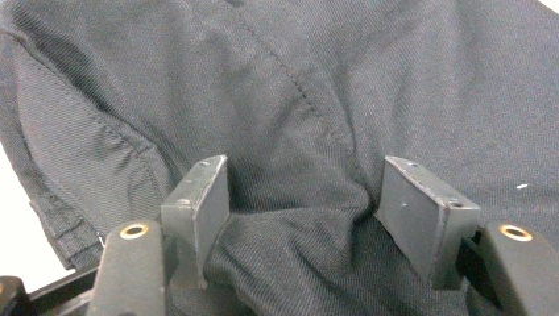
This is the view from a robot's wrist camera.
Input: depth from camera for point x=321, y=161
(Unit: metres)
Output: 0.103 m.
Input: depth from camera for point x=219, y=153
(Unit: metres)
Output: 0.109 m.
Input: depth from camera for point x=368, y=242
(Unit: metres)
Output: 0.097 m.
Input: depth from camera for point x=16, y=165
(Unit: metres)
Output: 0.109 m.
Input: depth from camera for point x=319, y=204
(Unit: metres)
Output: 0.101 m.
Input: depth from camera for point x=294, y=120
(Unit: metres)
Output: 0.110 m.
